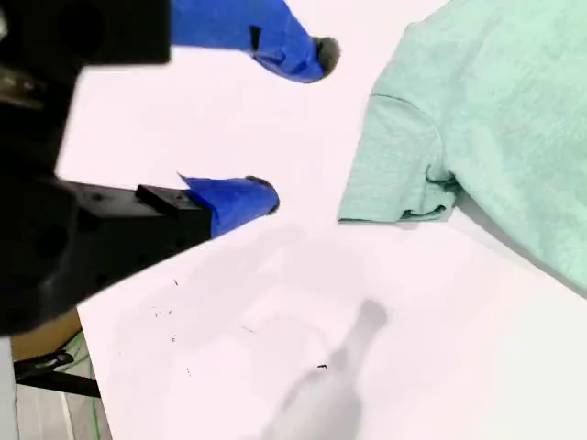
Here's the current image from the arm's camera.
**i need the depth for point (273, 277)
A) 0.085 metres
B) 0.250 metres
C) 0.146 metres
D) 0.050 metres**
B)

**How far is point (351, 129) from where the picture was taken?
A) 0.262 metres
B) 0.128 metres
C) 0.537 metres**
A)

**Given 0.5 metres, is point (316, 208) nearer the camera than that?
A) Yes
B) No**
A)

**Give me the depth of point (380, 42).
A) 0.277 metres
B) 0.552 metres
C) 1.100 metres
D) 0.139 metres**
A)

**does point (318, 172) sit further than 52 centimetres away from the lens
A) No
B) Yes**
A)

